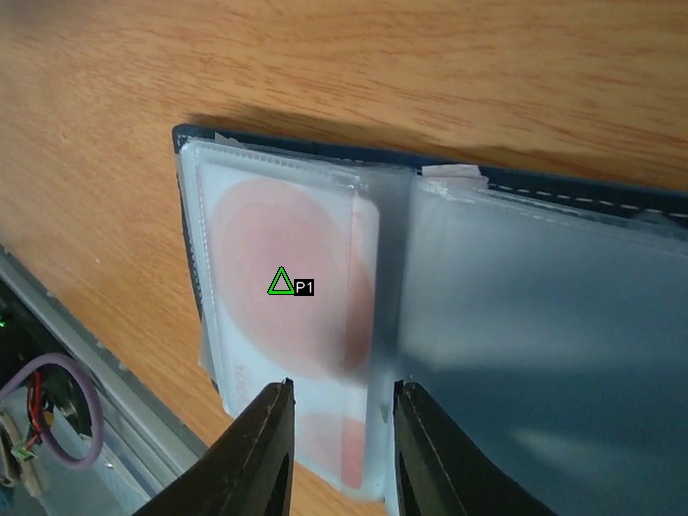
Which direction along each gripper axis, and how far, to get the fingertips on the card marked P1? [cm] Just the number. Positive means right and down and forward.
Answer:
(-1.6, -2.0, 2.1)
